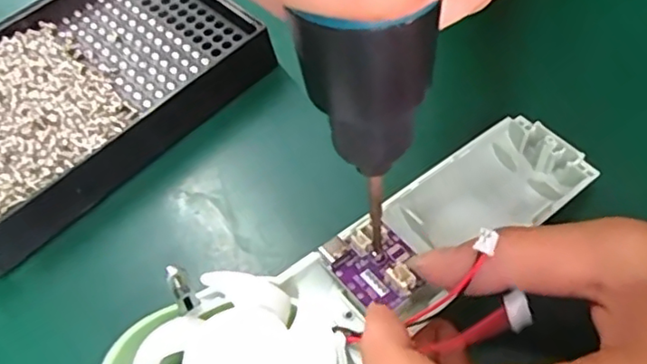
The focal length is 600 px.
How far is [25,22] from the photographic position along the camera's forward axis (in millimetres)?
282

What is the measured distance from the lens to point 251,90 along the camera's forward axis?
27.3 centimetres

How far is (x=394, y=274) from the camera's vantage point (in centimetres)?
18.6

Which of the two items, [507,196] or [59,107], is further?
[59,107]

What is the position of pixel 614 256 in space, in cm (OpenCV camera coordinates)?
(7.7, 2.0, 15.0)

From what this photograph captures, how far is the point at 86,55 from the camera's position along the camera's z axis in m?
0.27

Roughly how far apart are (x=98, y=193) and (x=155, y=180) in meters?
0.02

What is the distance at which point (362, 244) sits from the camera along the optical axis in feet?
0.64

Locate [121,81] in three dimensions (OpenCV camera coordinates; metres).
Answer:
(-0.081, -0.041, 0.265)

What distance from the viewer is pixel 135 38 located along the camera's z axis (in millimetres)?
278

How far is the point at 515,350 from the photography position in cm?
19.6

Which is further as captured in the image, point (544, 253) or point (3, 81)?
point (3, 81)

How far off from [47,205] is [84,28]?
3.60 inches

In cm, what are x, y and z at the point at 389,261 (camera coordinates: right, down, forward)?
(2.2, 2.6, 19.6)

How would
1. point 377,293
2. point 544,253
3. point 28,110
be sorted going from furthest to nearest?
1. point 28,110
2. point 377,293
3. point 544,253

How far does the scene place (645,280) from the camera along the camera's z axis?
0.466 ft

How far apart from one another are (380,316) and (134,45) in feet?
0.57

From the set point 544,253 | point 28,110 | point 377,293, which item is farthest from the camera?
point 28,110

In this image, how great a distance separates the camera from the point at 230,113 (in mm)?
269

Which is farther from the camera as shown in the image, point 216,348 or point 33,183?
point 33,183

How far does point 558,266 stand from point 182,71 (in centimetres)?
17.8
